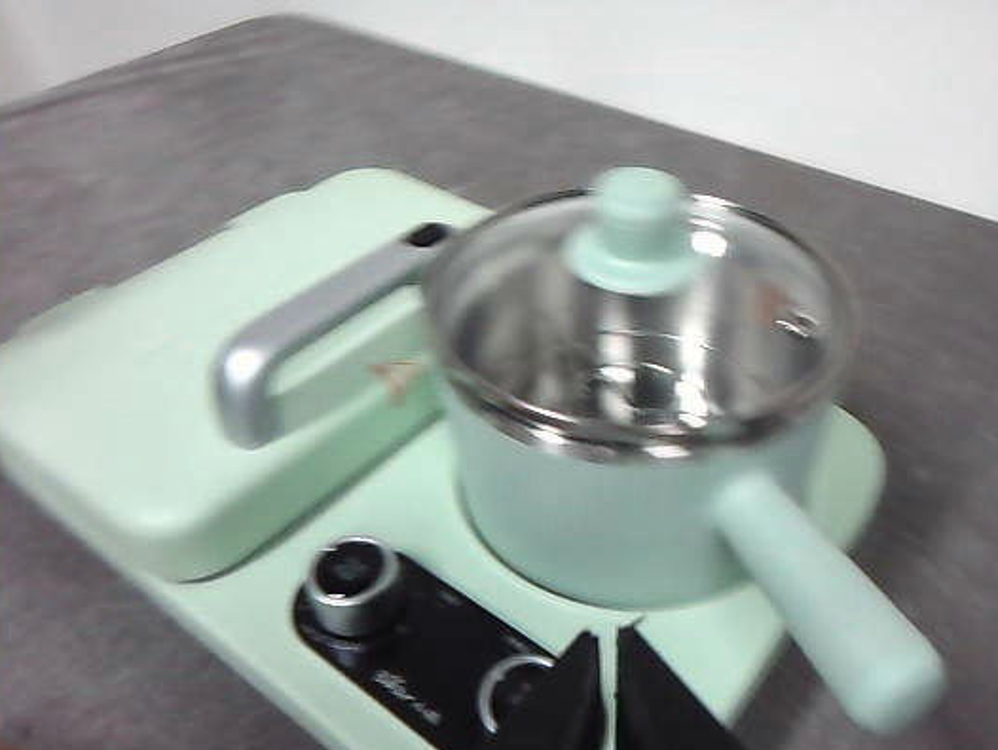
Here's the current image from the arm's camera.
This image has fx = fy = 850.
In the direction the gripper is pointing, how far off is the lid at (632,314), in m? 0.188m more.
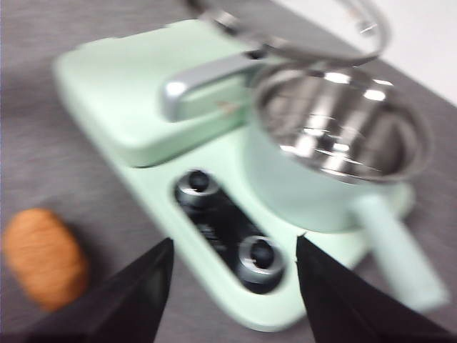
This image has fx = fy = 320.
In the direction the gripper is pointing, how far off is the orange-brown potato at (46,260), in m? 0.112m more.
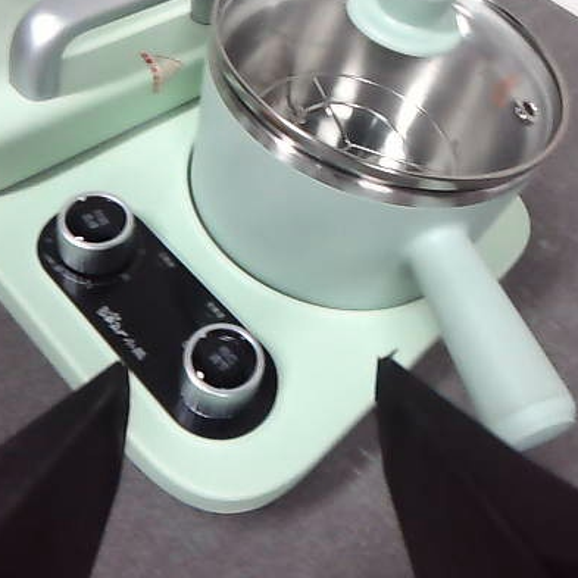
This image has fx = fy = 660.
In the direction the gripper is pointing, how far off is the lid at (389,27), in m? 0.174m more.
